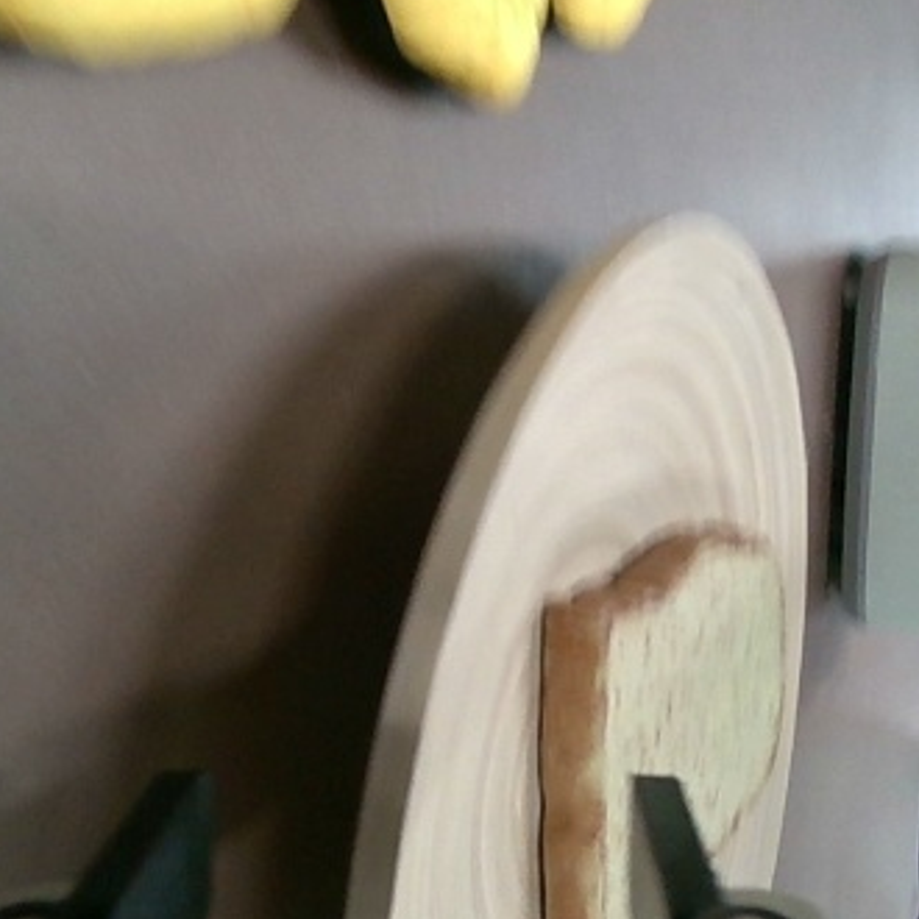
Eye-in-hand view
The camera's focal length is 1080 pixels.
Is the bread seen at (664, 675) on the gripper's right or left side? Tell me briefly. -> For the bread seen at (664, 675), it's right.
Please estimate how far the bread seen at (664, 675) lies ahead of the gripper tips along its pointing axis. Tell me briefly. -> 0.106 m ahead.
